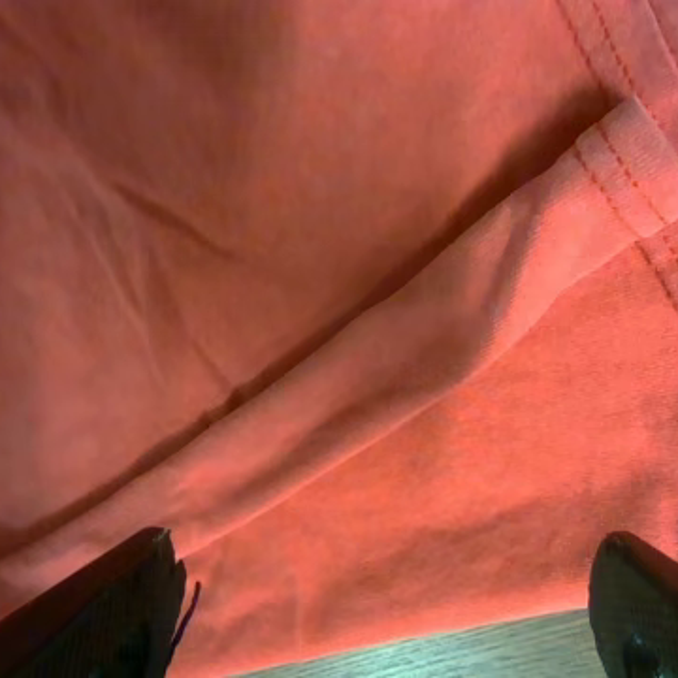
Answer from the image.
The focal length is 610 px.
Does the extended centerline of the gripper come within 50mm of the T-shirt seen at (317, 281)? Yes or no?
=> yes
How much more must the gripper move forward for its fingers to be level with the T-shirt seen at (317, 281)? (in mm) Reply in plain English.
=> Along the tool axis, the T-shirt seen at (317, 281) sits beyond the tool tip by 94mm.
